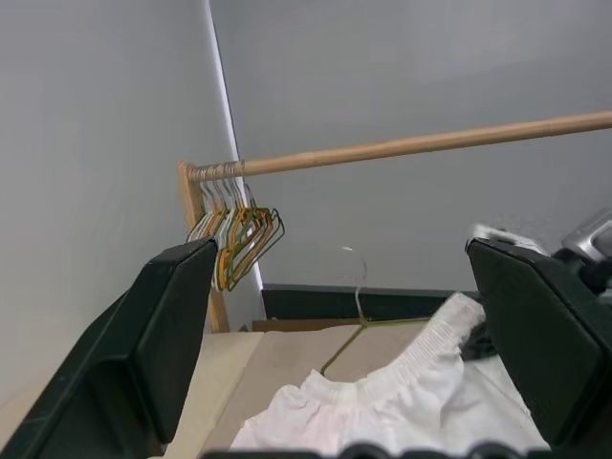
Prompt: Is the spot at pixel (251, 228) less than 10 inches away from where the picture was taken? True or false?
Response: False

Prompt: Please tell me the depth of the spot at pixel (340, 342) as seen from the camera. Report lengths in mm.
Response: 640 millimeters or so.

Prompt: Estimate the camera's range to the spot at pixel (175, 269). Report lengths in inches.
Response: Roughly 3.0 inches.

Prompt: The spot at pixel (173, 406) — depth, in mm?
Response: I'd say 73 millimeters.

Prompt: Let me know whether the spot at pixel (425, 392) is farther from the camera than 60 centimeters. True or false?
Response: False

